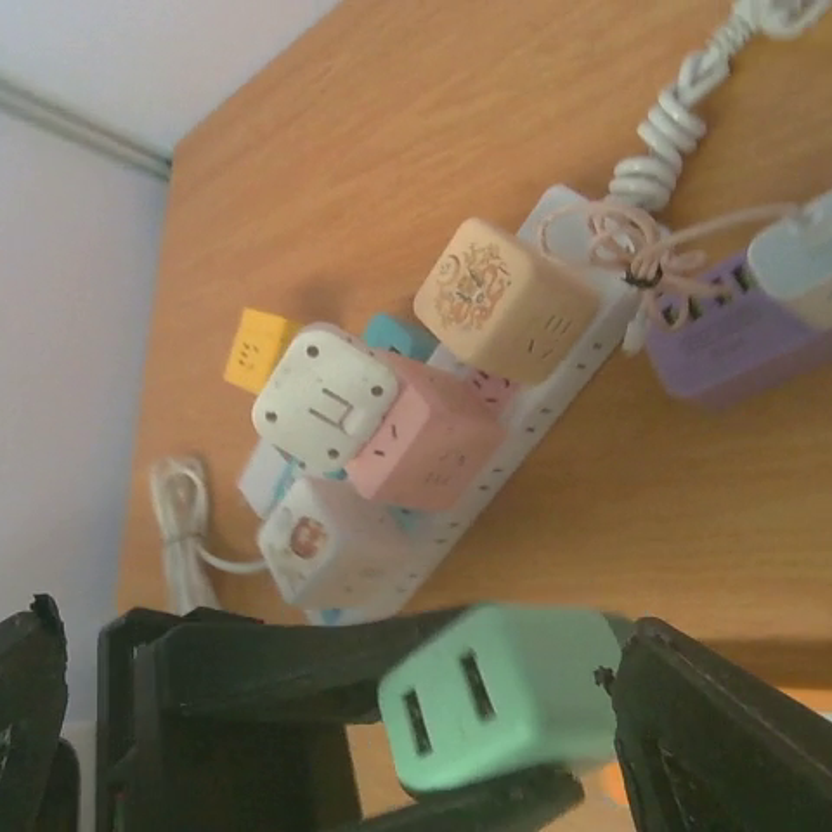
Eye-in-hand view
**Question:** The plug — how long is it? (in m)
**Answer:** 0.043 meters

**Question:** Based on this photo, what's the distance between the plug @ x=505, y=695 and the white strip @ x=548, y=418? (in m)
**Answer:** 0.256 meters

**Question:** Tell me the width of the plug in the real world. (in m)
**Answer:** 0.029 meters

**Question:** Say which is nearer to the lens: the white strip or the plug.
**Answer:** the plug

